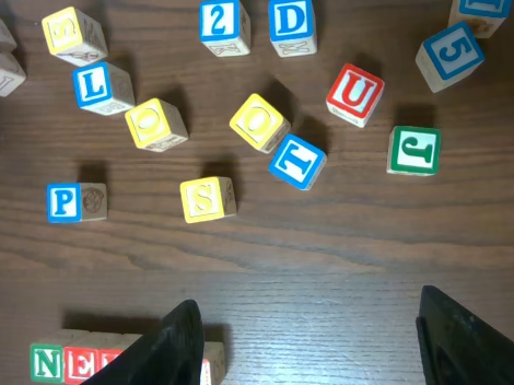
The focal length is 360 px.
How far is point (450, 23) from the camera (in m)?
0.252
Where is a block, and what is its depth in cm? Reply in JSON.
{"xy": [354, 94], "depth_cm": 23.8}
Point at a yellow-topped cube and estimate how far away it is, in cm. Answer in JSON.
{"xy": [260, 125], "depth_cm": 24.8}
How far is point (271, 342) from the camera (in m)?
0.279
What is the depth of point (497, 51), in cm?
25.2
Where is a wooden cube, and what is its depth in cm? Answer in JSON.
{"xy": [73, 32], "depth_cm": 27.1}
